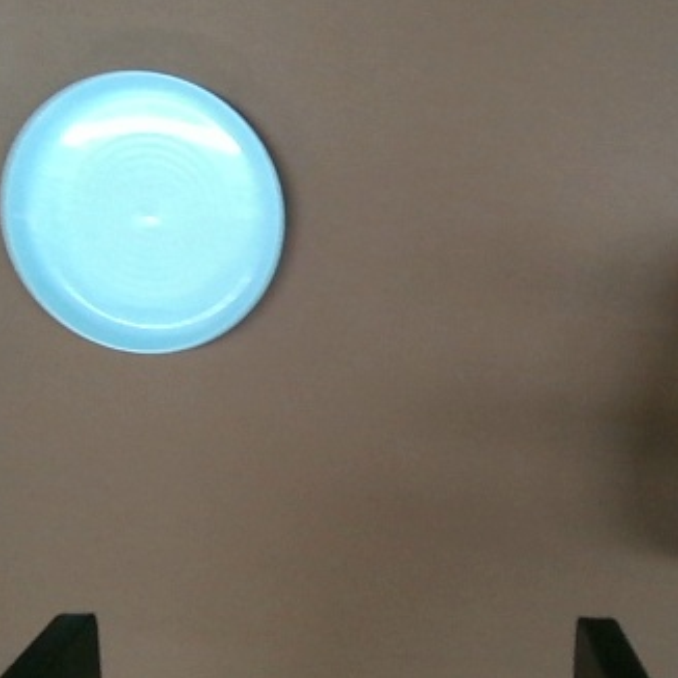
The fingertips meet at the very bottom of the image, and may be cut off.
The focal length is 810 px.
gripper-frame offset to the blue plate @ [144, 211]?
Left by 15.5 cm / up by 12.8 cm / forward by 39.5 cm

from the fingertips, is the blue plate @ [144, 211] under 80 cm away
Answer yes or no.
Yes

